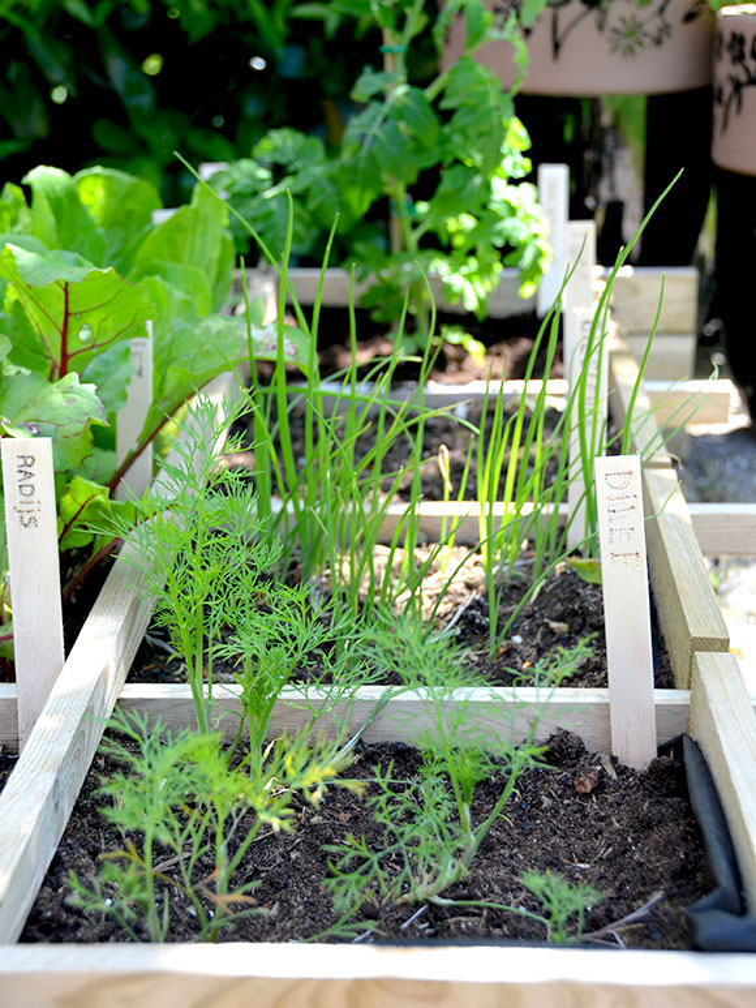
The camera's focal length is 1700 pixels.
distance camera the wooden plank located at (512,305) 5.3 feet.
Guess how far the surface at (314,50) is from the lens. 5.8 feet.
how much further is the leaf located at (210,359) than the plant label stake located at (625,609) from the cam 0.5 feet.
